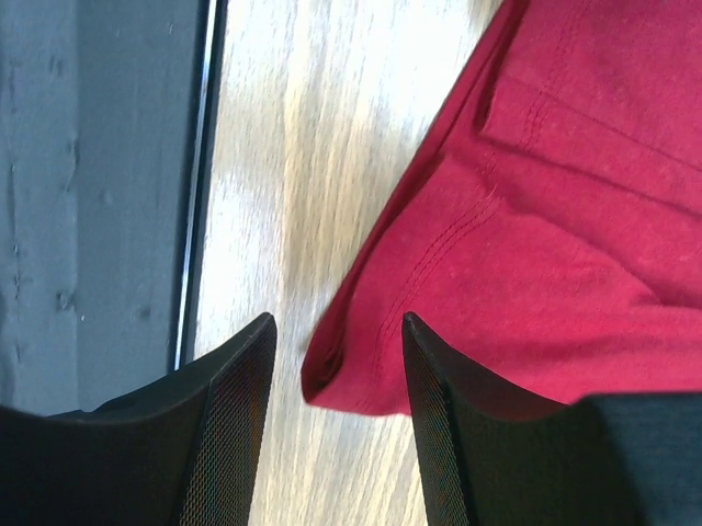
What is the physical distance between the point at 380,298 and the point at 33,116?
14.8cm

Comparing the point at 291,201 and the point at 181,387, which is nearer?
the point at 181,387

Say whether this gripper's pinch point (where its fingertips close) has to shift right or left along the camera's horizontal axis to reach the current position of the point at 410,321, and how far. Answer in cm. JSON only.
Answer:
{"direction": "right", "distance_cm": 2.4}

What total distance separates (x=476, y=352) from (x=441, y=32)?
0.133 metres

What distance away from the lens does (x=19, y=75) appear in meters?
0.151

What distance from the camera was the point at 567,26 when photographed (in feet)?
0.508

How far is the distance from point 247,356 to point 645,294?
0.178m

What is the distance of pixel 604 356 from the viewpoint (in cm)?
20.2

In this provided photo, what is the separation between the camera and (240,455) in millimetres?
104

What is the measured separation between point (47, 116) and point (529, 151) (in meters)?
0.181

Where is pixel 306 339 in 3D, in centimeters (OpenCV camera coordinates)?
(-2.1, 3.3, 19.3)

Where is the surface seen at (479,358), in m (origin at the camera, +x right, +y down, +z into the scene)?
(0.058, 0.043, 0.198)

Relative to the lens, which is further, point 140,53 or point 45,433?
point 140,53

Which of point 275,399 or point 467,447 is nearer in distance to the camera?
point 467,447

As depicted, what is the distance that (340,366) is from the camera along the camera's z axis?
0.187 meters

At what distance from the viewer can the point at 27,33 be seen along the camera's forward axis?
147mm

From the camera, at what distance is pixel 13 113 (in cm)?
15.4

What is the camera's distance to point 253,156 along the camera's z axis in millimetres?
166

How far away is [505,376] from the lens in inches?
7.96

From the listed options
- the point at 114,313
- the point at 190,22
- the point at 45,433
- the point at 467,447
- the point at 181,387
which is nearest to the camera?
the point at 45,433

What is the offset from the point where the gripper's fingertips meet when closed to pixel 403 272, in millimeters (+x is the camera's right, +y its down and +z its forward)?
(26, -17, 31)

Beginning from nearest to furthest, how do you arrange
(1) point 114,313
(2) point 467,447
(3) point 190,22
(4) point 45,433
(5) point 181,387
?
(4) point 45,433 → (2) point 467,447 → (5) point 181,387 → (3) point 190,22 → (1) point 114,313

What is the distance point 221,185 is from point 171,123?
0.029 metres

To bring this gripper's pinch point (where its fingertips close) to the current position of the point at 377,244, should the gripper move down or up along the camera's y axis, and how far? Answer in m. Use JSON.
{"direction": "up", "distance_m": 0.028}

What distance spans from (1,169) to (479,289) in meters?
0.194

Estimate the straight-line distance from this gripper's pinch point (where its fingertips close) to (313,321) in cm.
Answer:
4.3

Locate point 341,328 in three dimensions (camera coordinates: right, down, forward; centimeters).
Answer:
(-0.5, 2.7, 18.7)
